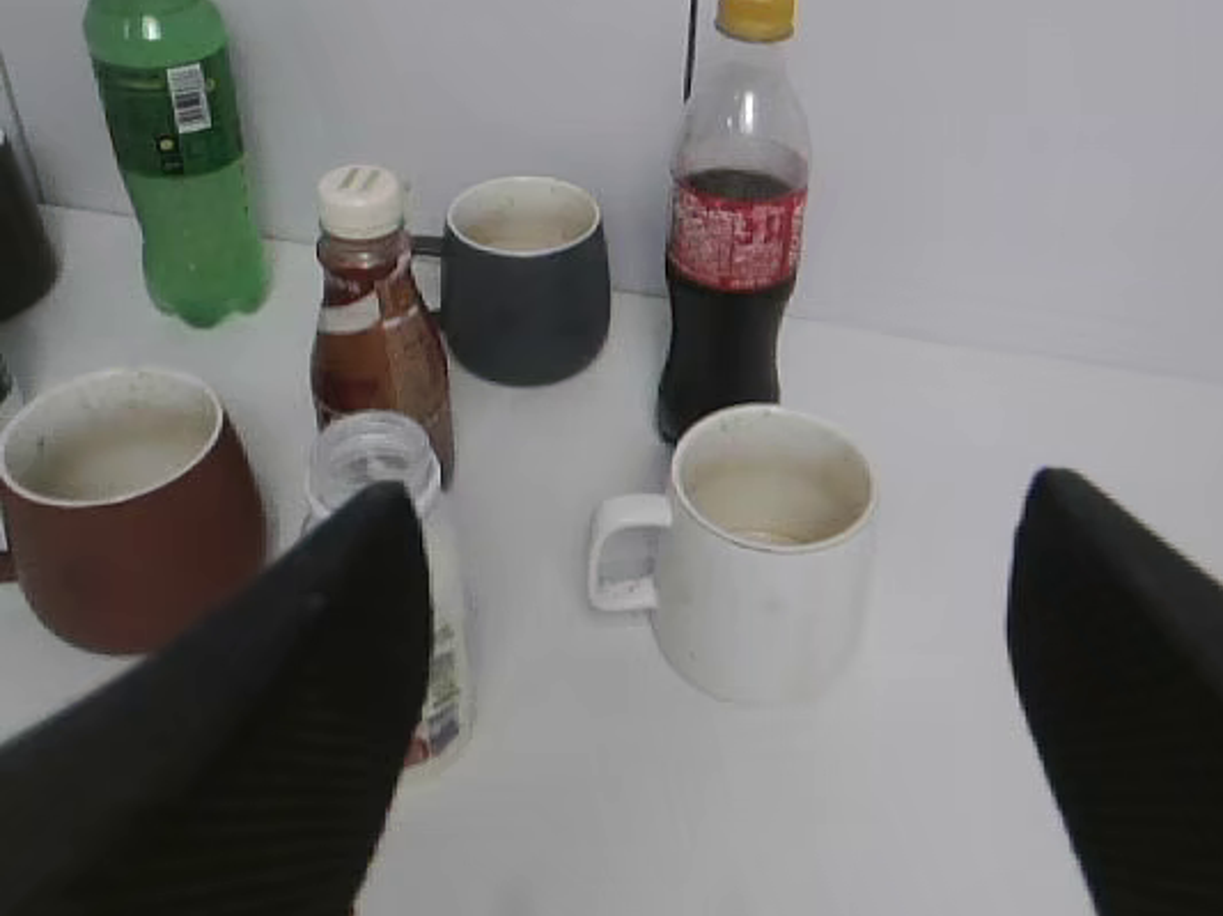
### Teleop here, how wide is the cup at x=751, y=595 so I can set the jaws, in cm? Round it.
around 11 cm

### Can you estimate how far the bottle at x=154, y=28 is from the cup at x=751, y=595, in cm? Round it.
around 38 cm

### Out of the cup at x=751, y=595 and the bottle at x=154, y=28, which one is the farther away?
the bottle

